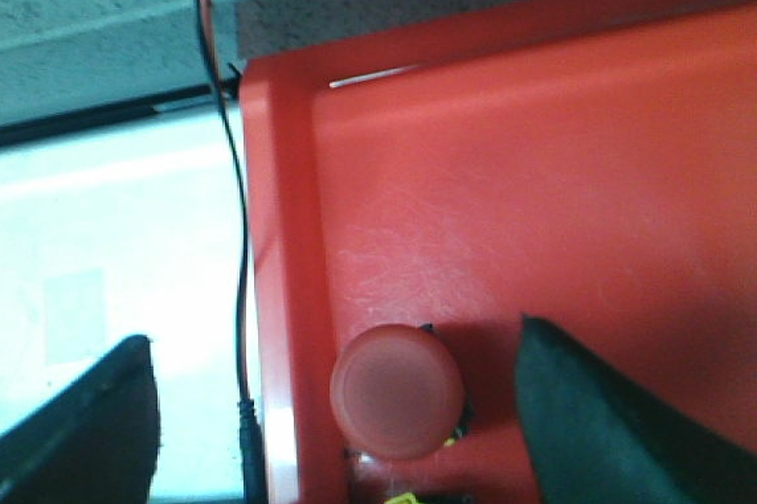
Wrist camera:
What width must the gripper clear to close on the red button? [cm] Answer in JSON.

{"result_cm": 3.9}

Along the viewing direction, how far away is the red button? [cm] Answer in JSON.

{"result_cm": 18.7}

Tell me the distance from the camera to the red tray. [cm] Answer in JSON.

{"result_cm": 26.4}

